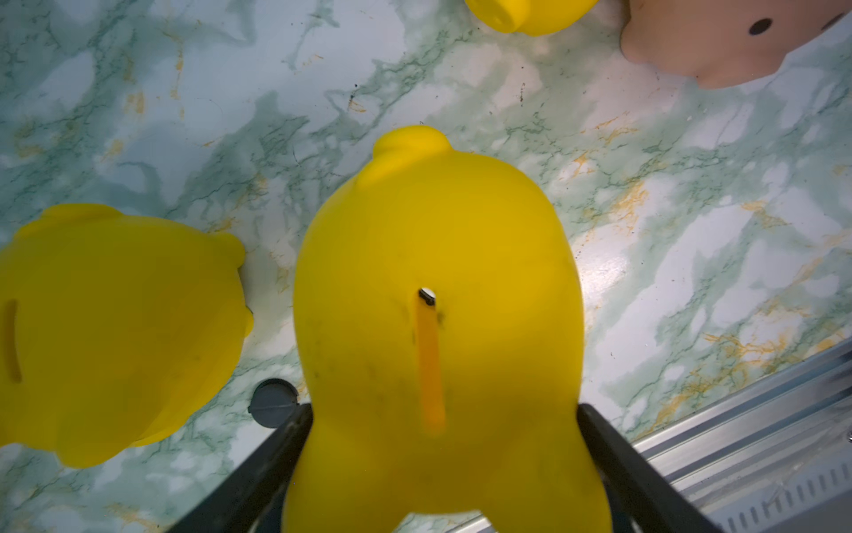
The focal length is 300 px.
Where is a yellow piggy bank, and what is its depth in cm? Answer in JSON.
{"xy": [439, 302], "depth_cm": 7.3}
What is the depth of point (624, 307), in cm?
23.9
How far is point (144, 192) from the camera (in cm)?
20.9
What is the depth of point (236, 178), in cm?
21.1
